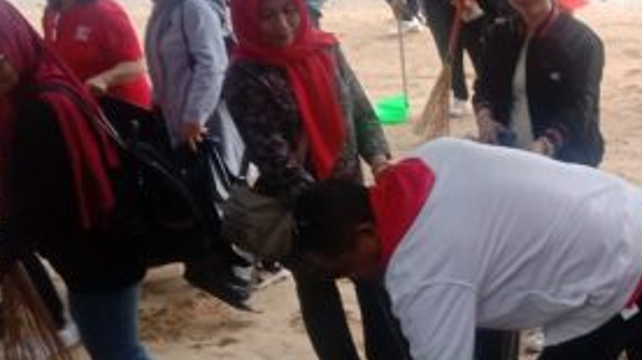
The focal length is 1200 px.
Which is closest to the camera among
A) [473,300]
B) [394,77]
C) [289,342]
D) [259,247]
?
[473,300]

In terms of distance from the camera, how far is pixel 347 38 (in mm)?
12163

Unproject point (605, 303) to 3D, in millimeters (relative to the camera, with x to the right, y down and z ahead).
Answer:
(685, 298, 2845)

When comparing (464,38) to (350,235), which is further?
(464,38)

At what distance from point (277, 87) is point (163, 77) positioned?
3.86 feet

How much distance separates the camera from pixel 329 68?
4.17 meters

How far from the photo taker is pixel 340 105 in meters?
4.19

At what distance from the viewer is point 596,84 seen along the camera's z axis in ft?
13.6

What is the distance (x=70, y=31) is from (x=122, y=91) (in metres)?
0.33

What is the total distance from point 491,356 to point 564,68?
1.02 metres

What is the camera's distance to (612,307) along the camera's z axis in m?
2.86

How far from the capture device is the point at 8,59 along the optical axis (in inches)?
145

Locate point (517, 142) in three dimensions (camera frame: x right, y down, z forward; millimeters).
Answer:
(702, -134, 4275)

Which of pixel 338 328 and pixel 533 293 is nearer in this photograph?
pixel 533 293

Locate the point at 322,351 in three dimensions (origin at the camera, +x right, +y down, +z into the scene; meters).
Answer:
(0.01, 0.63, 4.41)

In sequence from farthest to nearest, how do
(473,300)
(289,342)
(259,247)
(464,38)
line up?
(464,38)
(289,342)
(259,247)
(473,300)

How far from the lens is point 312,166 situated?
163 inches

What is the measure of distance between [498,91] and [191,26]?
1.37m

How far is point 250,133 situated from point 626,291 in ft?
5.21

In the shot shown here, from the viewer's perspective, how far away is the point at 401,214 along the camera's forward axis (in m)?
2.58

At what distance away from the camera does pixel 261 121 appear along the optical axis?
4030 millimetres

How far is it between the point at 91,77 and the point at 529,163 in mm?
2809

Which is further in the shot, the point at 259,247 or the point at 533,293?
the point at 259,247
